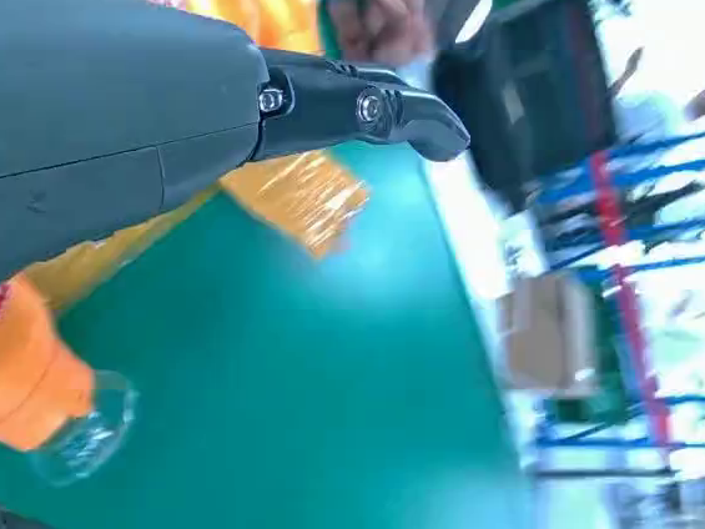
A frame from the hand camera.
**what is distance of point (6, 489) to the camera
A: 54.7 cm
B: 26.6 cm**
B

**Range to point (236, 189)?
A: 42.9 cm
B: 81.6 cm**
A

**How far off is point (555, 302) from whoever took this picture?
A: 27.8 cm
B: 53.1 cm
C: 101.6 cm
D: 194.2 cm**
C

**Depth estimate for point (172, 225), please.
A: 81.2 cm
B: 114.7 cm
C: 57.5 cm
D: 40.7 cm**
D

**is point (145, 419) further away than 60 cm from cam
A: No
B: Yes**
A

